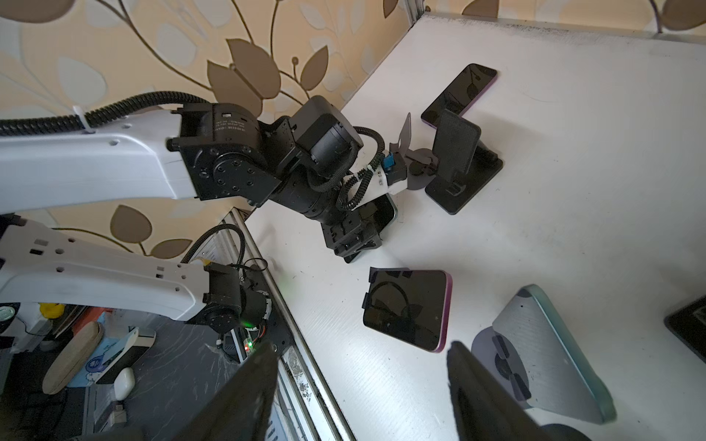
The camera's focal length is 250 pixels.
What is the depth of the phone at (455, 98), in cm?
46.6
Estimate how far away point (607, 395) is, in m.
0.13
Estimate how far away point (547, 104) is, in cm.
40.4
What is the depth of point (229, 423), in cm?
6.4
